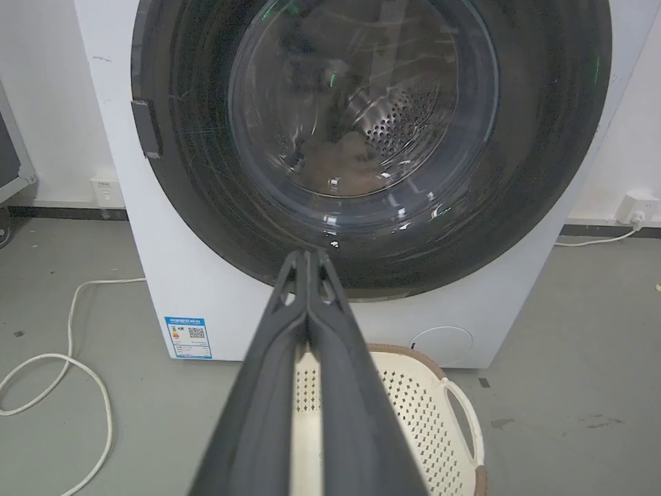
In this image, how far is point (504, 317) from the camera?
57.9 centimetres

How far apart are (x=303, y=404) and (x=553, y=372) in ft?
1.701

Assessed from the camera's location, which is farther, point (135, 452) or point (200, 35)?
point (135, 452)

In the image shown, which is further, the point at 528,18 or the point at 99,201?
the point at 99,201

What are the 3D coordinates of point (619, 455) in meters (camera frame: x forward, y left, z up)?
(0.568, -0.487, -0.351)

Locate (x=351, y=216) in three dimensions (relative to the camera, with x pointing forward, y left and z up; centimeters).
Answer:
(48.6, -3.0, 4.5)

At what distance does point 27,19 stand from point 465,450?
129.0 cm

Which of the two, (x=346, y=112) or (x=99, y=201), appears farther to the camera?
(x=99, y=201)

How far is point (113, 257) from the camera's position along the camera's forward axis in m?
0.917

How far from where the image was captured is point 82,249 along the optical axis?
0.944 metres

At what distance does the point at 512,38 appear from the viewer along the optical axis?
12.97 inches

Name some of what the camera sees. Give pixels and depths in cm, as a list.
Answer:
- steel drum [403, 124]: 43.7 cm

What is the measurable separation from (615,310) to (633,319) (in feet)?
0.134

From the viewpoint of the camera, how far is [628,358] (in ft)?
2.424

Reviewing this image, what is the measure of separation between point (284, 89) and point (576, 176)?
38.7 cm

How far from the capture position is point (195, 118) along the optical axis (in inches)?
14.46

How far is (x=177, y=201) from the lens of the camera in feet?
1.346

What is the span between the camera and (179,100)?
13.81 inches
